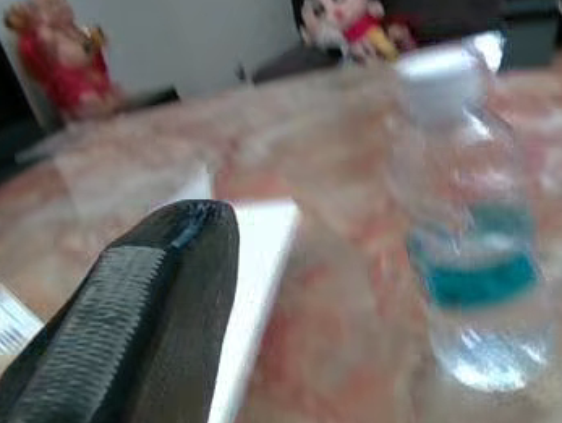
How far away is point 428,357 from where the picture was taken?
0.968 ft

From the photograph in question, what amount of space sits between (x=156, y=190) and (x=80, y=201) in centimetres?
9.7

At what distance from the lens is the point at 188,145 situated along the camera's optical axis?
778 millimetres

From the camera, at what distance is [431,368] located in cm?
28.7

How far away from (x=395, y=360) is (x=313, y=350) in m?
0.046

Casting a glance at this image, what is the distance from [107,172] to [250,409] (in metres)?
0.528

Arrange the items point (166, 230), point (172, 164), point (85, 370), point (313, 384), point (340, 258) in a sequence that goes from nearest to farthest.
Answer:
point (85, 370) < point (166, 230) < point (313, 384) < point (340, 258) < point (172, 164)

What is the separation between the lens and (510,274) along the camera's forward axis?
0.219m

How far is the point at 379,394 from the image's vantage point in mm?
284

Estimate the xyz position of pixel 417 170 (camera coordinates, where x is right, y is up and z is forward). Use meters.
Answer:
(0.047, 0.014, 0.223)

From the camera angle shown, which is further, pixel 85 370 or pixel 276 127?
pixel 276 127

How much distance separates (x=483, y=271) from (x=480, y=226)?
0.016 meters

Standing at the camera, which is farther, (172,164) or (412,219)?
(172,164)

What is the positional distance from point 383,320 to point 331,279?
61mm

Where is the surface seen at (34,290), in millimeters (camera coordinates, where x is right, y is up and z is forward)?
(-182, -58, 515)

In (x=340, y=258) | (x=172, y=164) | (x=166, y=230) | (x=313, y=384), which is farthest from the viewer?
(x=172, y=164)

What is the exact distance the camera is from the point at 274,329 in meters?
0.356

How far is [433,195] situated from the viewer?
0.221 m

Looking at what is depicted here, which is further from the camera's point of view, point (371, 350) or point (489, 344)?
point (371, 350)

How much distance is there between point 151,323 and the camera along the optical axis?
6.6cm

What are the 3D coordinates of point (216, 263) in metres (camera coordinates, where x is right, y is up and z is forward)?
(-0.009, -0.007, 0.091)

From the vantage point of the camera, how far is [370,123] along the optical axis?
64.7cm

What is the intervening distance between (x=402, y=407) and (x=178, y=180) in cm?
43.2
